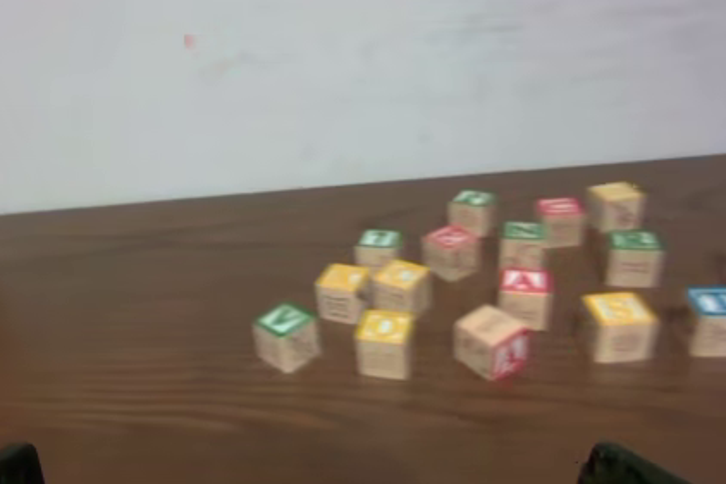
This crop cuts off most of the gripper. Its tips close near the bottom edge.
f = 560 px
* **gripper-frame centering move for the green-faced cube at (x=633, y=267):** Right by 22.6 centimetres / down by 9.1 centimetres
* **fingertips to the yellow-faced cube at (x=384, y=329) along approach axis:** 22.4 centimetres
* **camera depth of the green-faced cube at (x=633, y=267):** 38.5 centimetres
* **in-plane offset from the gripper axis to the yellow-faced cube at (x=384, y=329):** Right by 4.8 centimetres / down by 10.8 centimetres
